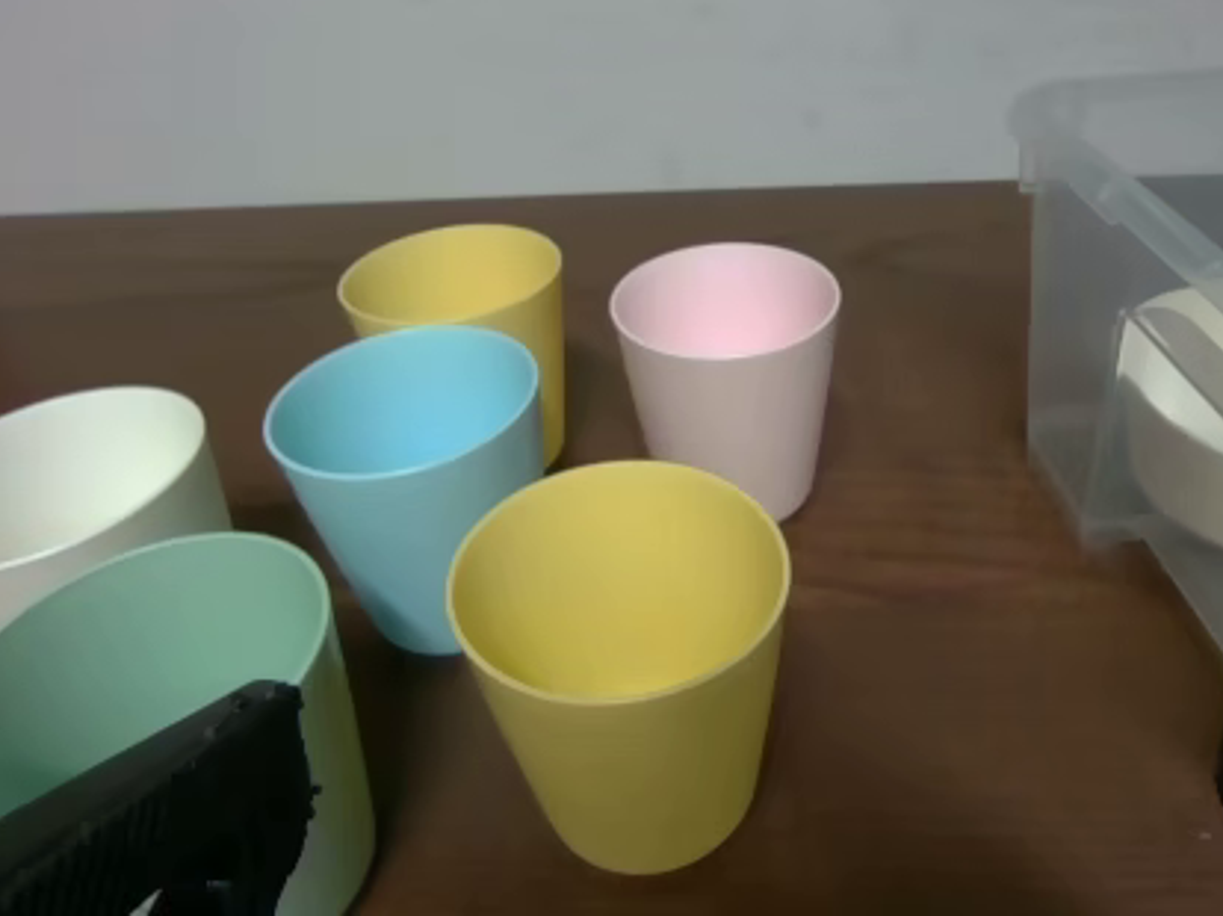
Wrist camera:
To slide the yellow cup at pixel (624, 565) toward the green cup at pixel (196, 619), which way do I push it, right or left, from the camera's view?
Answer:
left
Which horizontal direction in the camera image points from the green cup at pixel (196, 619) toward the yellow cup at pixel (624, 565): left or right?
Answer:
right
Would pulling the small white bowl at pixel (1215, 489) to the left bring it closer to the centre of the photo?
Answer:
yes
